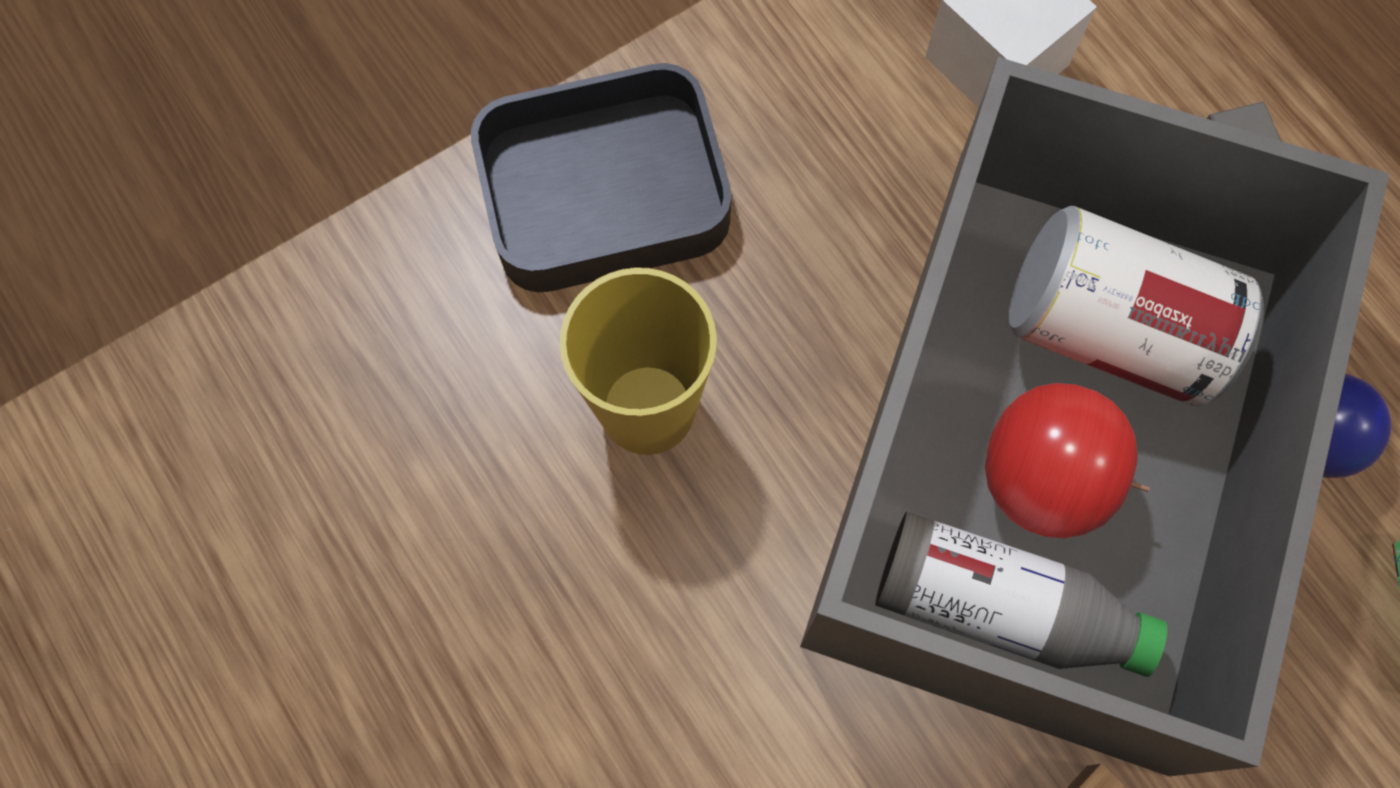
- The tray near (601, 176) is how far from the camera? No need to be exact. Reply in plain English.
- In this image, the depth of the tray near (601, 176) is roughly 32 inches.
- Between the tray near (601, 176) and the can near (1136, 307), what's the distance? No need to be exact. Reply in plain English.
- The segment joining the tray near (601, 176) and the can near (1136, 307) has a length of 12 inches.
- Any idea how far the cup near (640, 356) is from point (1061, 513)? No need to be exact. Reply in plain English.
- The estimated distance from point (1061, 513) to the cup near (640, 356) is 9 inches.
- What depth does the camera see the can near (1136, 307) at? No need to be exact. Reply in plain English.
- The camera is separated from the can near (1136, 307) by 27 inches.
